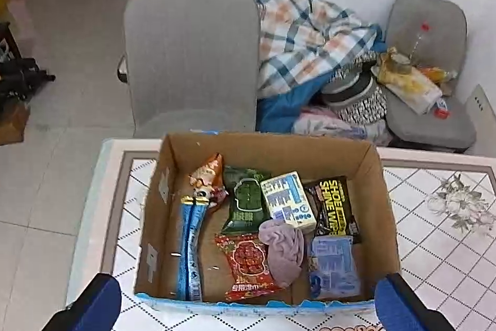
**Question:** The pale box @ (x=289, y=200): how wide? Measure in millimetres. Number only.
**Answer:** 61

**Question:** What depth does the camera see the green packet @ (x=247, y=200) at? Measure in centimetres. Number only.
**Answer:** 47.2

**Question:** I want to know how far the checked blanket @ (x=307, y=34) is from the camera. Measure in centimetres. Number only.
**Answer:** 98.9

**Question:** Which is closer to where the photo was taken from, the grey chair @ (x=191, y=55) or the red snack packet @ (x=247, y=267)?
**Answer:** red snack packet

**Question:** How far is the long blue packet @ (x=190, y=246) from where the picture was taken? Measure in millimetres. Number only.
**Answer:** 439

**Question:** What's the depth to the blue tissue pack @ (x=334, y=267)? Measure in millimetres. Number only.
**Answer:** 427

